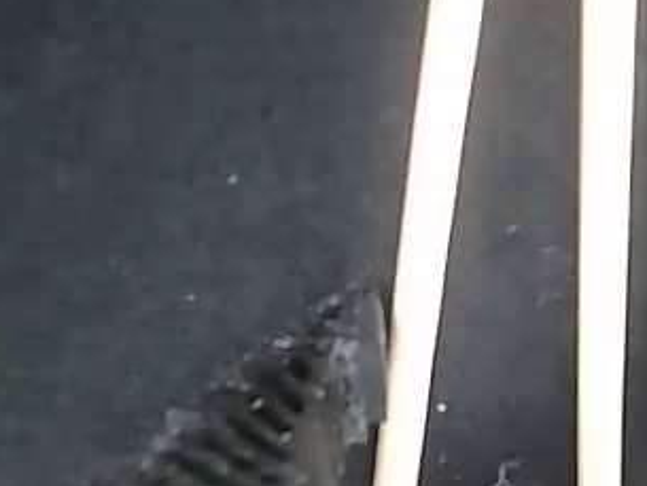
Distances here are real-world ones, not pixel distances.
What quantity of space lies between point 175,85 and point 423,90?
0.094ft

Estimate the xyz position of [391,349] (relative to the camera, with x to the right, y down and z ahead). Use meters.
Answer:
(0.009, 0.014, 0.128)

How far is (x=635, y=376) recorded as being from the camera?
129 mm

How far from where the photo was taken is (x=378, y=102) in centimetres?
11.3

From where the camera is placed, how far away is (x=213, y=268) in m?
0.123

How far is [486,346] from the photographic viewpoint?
0.128 metres

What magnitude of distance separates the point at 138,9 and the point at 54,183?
0.078ft

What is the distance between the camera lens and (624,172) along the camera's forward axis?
0.115 meters

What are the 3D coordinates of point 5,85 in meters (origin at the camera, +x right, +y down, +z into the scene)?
(-0.035, -0.018, 0.113)

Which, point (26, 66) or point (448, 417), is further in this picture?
point (448, 417)

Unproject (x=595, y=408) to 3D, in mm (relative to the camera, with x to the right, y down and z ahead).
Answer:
(37, 23, 131)

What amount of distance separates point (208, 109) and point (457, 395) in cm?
5.1

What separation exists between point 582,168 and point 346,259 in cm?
3.2

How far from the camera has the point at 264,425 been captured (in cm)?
10.4

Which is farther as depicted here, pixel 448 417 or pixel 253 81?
pixel 448 417

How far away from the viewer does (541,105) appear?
0.112 m

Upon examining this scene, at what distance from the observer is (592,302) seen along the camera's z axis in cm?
12.4

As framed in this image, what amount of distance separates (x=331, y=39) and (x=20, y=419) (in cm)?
6.4

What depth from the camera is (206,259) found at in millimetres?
122

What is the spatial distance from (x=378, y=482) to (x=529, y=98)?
5.9 cm
